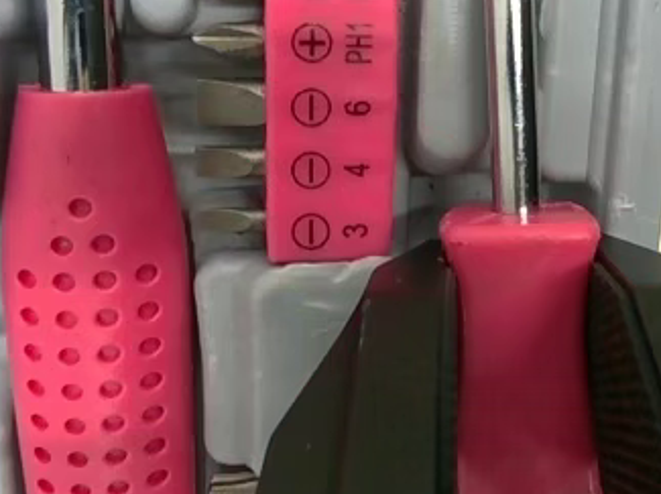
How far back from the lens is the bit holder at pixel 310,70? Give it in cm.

The camera is separated from the bit holder at pixel 310,70 by 9.3 centimetres.

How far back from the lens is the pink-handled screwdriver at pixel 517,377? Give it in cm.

The camera is separated from the pink-handled screwdriver at pixel 517,377 by 8.7 centimetres.

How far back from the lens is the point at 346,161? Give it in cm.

The camera is separated from the point at 346,161 by 9.7 centimetres.

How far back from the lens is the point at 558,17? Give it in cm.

The camera is separated from the point at 558,17 by 9.2 centimetres.

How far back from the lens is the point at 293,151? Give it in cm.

The camera is separated from the point at 293,151 by 9.6 centimetres.

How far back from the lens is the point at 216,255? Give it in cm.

The camera is separated from the point at 216,255 by 10.7 centimetres.

